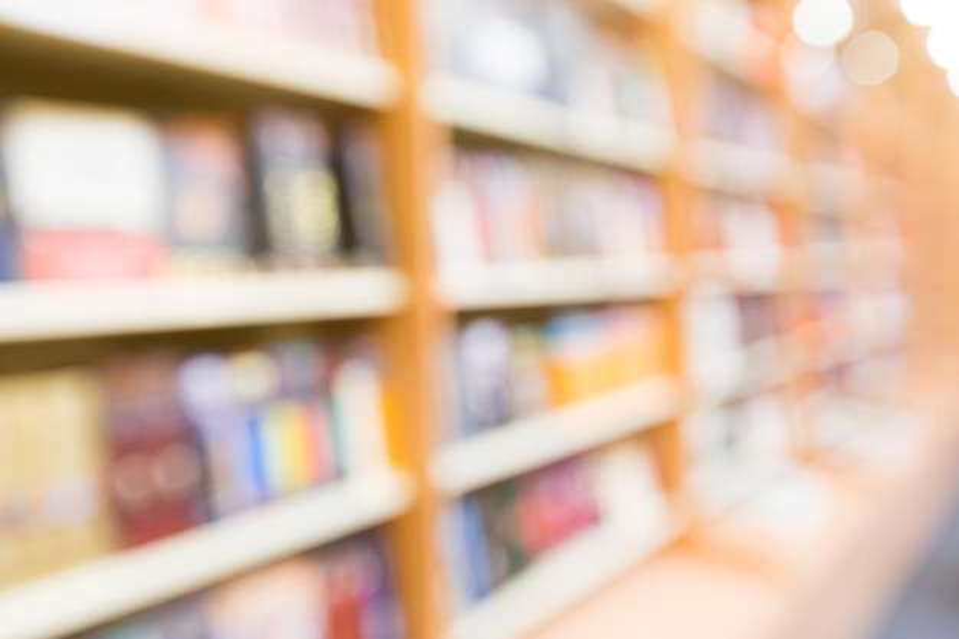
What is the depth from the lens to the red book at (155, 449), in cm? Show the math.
Opposite edges: (125, 358), (170, 534)
Physical span parallel to the image plane ≈ 23.1 cm
Apparent span = sqrt((170 - 125)^2 + (534 - 358)^2) = 182 px
Focal length ≈ 790 px
Distance from the camera = focal length * physical span / apparent span = 790 * 23.1 / 182 = 100.3 cm
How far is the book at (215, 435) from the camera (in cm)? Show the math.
Opposite edges: (200, 355), (242, 509)
Physical span parallel to the image plane ≈ 21.8 cm
Apparent span = sqrt((242 - 200)^2 + (509 - 355)^2) = 160 px
Distance from the camera = focal length * physical span / apparent span = 790 * 21.8 / 160 = 107.6 cm
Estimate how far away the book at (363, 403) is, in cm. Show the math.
Opposite edges: (353, 346), (368, 471)
Physical span parallel to the image plane ≈ 20.4 cm
Apparent span = sqrt((368 - 353)^2 + (471 - 346)^2) = 126 px
Distance from the camera = focal length * physical span / apparent span = 790 * 20.4 / 126 = 127.9 cm
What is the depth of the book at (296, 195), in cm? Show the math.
Opposite edges: (287, 110), (308, 266)
Physical span parallel to the image plane ≈ 23.8 cm
Apparent span = sqrt((308 - 287)^2 + (266 - 110)^2) = 157 px
Distance from the camera = focal length * physical span / apparent span = 790 * 23.8 / 157 = 119.8 cm
